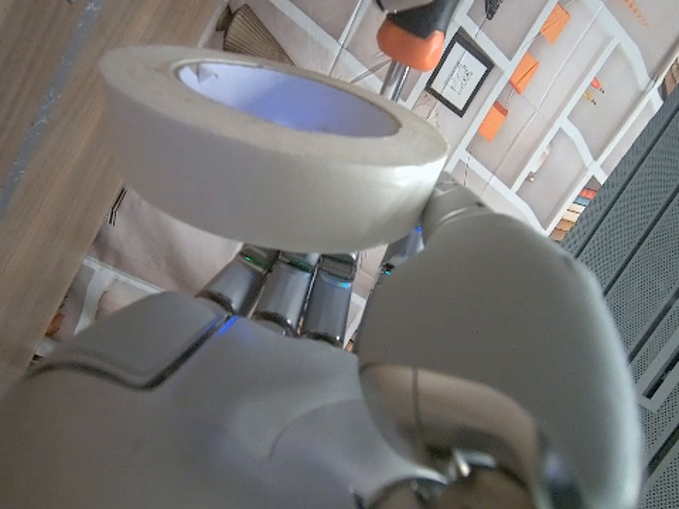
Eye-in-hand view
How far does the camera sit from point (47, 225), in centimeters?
Around 38 cm
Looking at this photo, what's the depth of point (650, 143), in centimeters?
Around 145 cm
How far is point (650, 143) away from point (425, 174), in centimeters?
Around 198 cm
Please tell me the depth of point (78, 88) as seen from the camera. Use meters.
Around 0.31 m
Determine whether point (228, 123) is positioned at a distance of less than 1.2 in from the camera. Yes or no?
No
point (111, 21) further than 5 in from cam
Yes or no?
Yes
